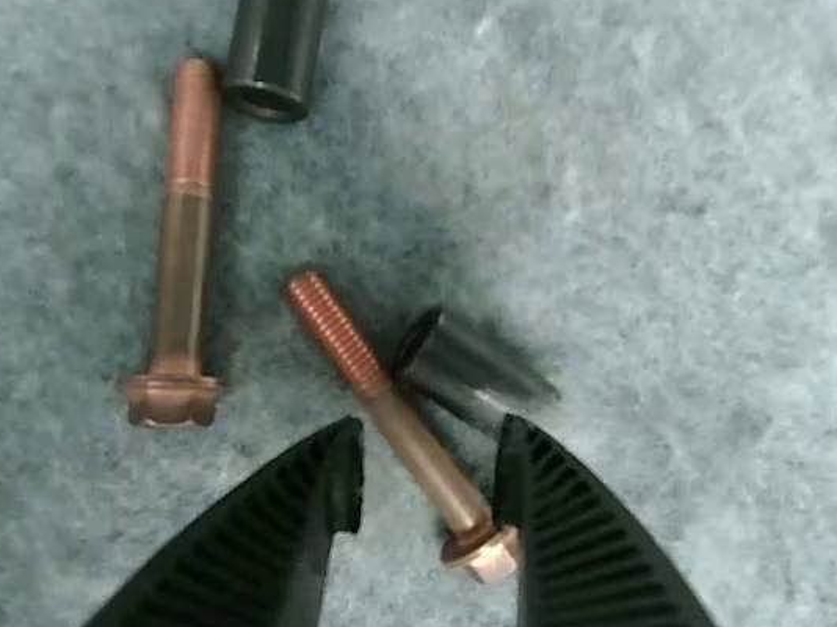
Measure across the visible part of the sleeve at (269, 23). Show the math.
True size ≈ 1.7 cm
Edge pixels: (235, 17), (319, 33)
Size in the image = sqrt((319 - 235)^2 + (33 - 17)^2) = 86 px
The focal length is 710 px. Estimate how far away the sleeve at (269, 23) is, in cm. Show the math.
Distance from the camera = focal length * true size / size in the image = 710 * 1.7 / 86 = 14.0 cm
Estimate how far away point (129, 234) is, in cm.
13.9
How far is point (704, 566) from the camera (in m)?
0.165
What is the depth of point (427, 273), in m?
0.154
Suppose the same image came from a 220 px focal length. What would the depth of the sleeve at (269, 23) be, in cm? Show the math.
Distance from the camera = focal length * true size / size in the image = 220 * 1.7 / 86 = 4.3 cm
